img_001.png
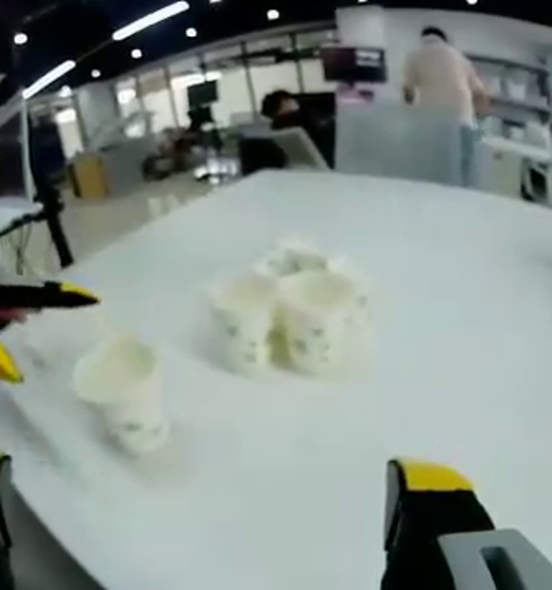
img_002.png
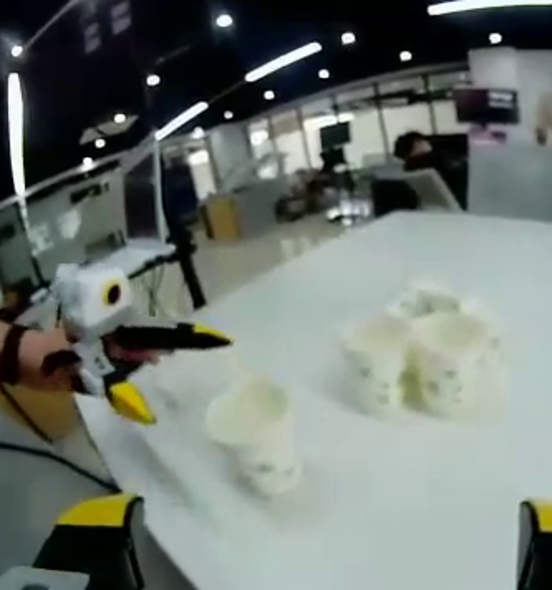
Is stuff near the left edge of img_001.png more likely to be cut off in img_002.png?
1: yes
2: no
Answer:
2
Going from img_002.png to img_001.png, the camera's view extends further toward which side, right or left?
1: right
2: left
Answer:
1
